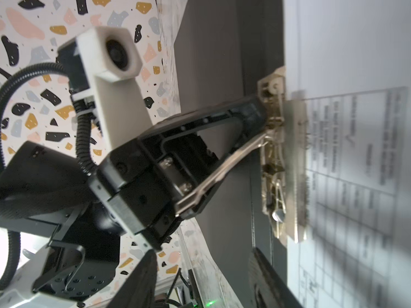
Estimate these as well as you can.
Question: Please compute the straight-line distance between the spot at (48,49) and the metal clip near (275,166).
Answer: 23.7in.

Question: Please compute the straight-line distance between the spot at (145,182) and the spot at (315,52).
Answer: 4.4in.

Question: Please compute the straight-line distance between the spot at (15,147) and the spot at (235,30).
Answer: 25.7in.

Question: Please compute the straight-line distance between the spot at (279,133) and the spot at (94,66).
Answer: 4.7in.

